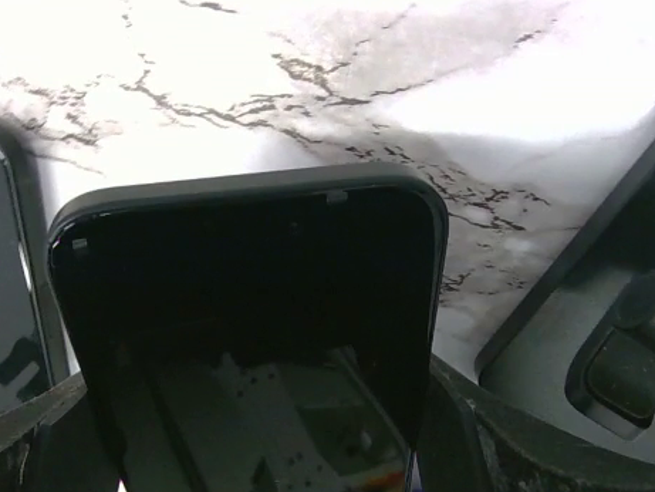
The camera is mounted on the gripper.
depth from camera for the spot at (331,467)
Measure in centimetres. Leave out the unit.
13.3

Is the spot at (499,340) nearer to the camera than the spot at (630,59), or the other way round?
spot at (630,59)

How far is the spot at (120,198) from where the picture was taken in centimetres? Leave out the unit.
9.6

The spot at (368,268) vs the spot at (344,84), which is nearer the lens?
spot at (368,268)

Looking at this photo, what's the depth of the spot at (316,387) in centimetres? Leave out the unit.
12.1

